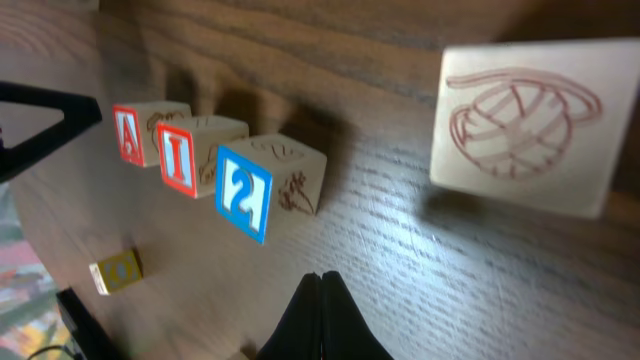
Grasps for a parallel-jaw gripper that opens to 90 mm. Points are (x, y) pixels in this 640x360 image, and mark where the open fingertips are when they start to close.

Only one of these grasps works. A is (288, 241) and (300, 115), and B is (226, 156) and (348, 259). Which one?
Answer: A

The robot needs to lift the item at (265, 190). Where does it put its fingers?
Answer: [[248, 93], [328, 262]]

